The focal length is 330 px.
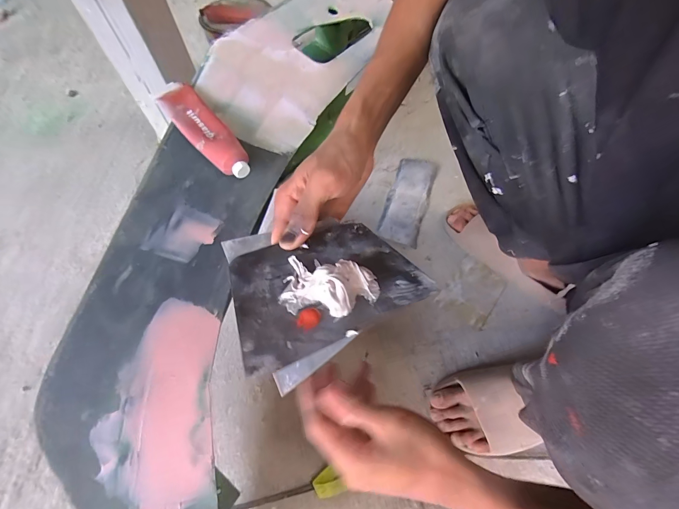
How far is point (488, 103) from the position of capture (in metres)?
0.315

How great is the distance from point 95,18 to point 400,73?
57.7 centimetres

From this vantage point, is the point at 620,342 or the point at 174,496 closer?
the point at 620,342

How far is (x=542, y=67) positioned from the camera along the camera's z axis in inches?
11.11

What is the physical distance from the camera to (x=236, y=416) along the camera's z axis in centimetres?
54.4

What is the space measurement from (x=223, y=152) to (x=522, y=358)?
1.830ft

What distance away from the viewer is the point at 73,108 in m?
1.065

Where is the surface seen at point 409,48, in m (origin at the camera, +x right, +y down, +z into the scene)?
(0.068, -0.198, 0.313)

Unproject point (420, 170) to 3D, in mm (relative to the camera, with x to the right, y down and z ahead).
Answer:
(194, -200, 776)

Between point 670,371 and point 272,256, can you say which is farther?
point 272,256

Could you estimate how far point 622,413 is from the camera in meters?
0.119

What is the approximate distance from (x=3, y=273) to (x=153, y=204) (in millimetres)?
616

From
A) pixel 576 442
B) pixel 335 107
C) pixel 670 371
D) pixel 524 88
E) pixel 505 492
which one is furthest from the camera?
pixel 335 107

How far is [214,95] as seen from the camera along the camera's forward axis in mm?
457

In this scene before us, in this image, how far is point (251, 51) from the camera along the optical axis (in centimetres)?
49.4

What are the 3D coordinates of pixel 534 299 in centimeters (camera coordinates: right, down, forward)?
(36.7, 8.4, 60.3)

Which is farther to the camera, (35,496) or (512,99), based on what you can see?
(35,496)

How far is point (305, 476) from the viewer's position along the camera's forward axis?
498 mm

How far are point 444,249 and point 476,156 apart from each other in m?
0.305

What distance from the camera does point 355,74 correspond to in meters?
0.505

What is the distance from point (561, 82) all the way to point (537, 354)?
0.437 meters

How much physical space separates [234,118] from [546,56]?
361 millimetres

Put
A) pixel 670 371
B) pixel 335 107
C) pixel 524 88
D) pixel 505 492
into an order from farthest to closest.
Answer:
pixel 335 107 → pixel 524 88 → pixel 505 492 → pixel 670 371
